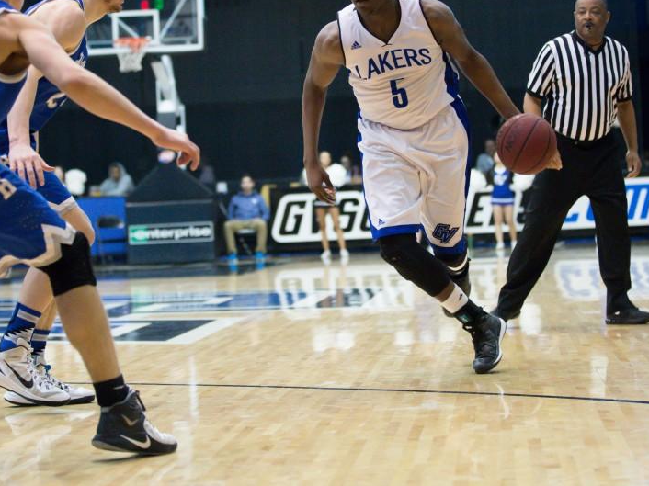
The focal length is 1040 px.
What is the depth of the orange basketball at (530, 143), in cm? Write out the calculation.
Edges: (526, 113), (526, 174)
Physical span ≈ 28.1 cm
Apparent span = 174 - 113 = 61 px
Depth = focal length · physical span / apparent span = 1040 · 28.1 / 61 = 479.1 cm
